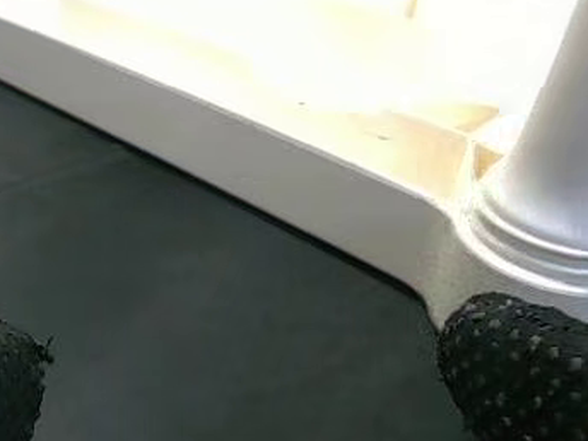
does the point at [47, 176] sit closer to the lens than the point at [535, 231] does
True or false?
=> False.
does the point at [224, 435] sit closer to the lens than the point at [185, 96] does
True or false?
=> True.
does the point at [556, 178] sit closer to the lens than the point at [366, 267] does
True or false?
=> True.
From where this photo was taken, how far away is the point at [180, 388]? Tell me briefly.
=> 7.5 in or so.
What's the spatial distance between the point at [47, 176] and the point at [535, 231]? Answer in a sentence.
=> They're about 7.3 in apart.
